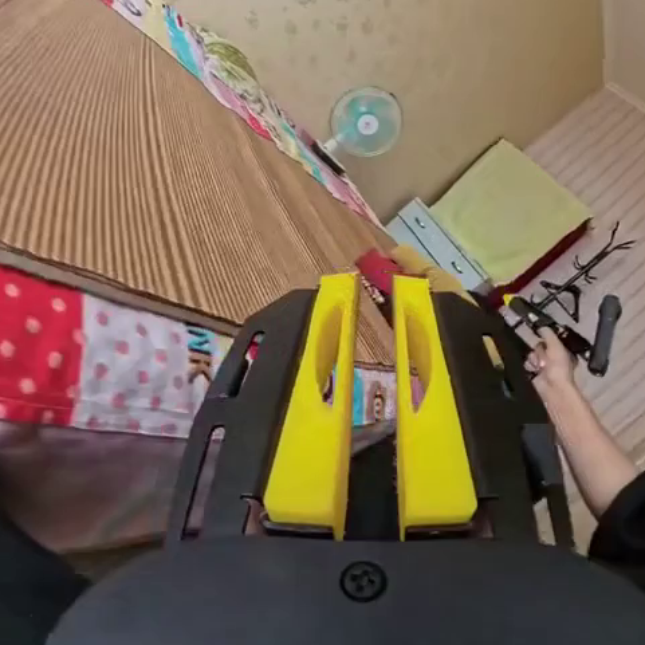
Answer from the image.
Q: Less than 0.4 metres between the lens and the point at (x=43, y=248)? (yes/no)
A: yes
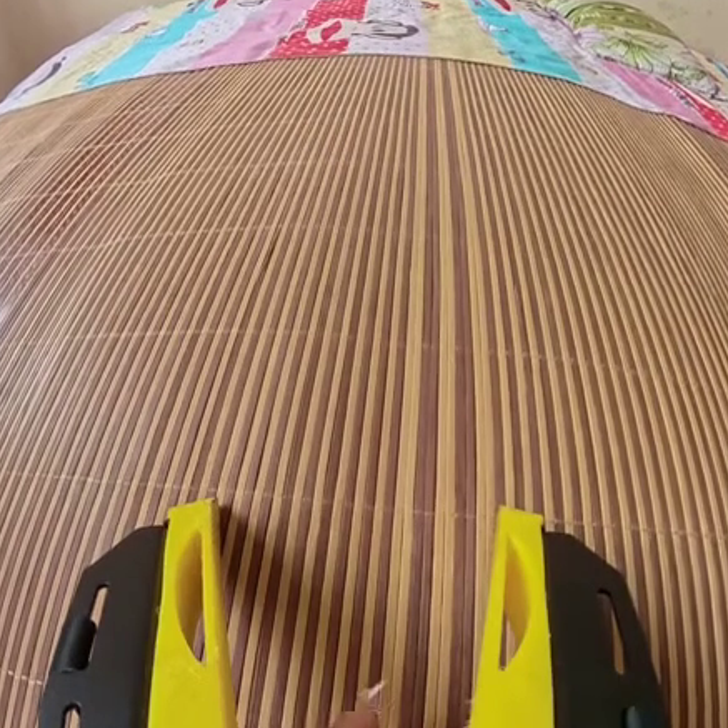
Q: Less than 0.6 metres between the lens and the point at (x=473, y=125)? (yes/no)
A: yes
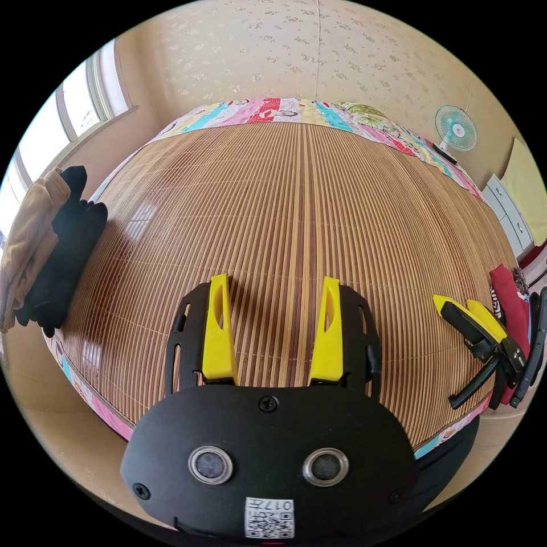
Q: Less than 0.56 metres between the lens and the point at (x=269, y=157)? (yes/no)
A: yes
